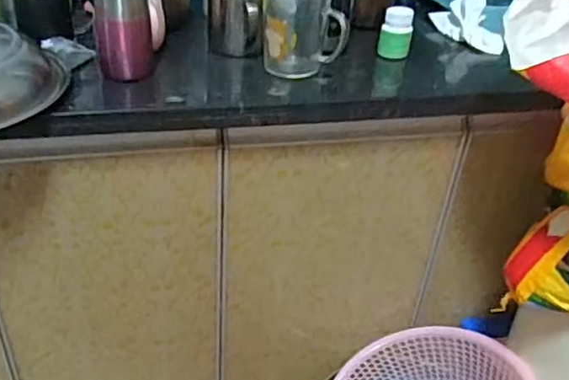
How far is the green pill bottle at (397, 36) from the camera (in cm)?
85.0
